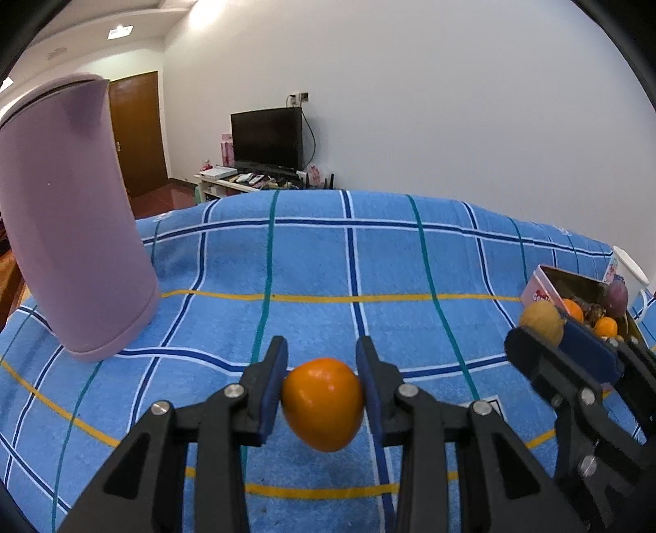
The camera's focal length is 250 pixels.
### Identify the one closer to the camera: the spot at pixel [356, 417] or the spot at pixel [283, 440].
The spot at pixel [356, 417].

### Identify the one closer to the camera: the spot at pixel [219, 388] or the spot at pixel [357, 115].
The spot at pixel [219, 388].

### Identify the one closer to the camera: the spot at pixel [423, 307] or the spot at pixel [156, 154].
The spot at pixel [423, 307].

